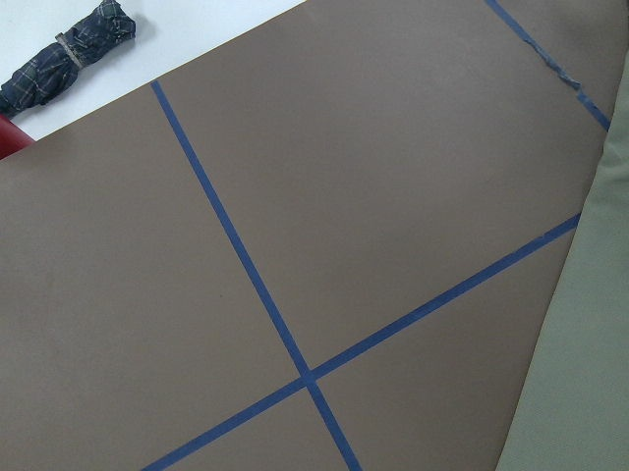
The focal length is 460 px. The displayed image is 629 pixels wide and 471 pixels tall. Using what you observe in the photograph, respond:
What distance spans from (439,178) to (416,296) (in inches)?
5.12

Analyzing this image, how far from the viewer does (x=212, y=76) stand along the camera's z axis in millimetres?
553

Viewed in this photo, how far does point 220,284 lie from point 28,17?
620mm

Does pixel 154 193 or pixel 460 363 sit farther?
pixel 154 193

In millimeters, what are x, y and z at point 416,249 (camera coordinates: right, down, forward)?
(101, 12, 458)

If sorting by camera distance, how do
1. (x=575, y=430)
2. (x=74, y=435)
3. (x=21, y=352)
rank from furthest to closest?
1. (x=21, y=352)
2. (x=74, y=435)
3. (x=575, y=430)

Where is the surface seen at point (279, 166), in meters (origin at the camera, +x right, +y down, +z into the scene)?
(-0.039, -0.079, 0.504)

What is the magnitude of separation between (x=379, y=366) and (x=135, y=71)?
22.23 inches

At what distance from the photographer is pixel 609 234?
441 millimetres

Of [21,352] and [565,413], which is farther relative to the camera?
[21,352]

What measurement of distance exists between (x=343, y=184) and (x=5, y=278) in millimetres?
380

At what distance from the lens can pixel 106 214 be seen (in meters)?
0.507

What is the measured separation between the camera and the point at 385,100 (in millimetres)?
518

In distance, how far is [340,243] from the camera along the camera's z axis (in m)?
0.468

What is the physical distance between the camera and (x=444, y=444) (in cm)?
40.0

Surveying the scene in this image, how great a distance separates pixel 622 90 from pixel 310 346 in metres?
0.431

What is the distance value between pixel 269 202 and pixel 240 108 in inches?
5.01

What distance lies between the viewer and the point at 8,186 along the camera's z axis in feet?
1.741

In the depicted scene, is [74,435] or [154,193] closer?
[74,435]

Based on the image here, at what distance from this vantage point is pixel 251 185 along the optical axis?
1.641ft

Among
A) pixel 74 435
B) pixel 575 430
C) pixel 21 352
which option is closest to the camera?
pixel 575 430

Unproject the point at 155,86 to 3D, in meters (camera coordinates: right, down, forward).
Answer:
(-0.194, -0.185, 0.557)

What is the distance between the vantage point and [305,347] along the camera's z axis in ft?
1.438
